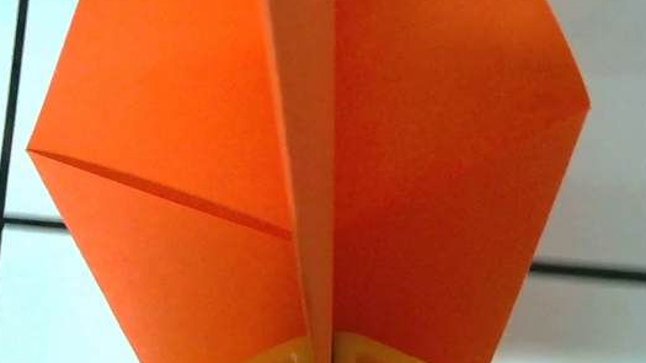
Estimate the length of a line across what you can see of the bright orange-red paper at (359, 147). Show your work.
True size ≈ 9.9 cm
Endpoints: (30, 147), (572, 147)
Apparent size = 572 - 30 = 542 px
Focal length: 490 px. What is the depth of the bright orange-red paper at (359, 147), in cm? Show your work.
Depth = focal length * true size / apparent size = 490 * 9.9 / 542 = 9.0 cm
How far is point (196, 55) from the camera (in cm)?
8.4
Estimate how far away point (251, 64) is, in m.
0.084
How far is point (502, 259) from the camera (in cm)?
9.5
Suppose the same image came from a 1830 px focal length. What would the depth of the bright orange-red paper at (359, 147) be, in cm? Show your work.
Depth = focal length * true size / apparent size = 1830 * 9.9 / 542 = 33.4 cm
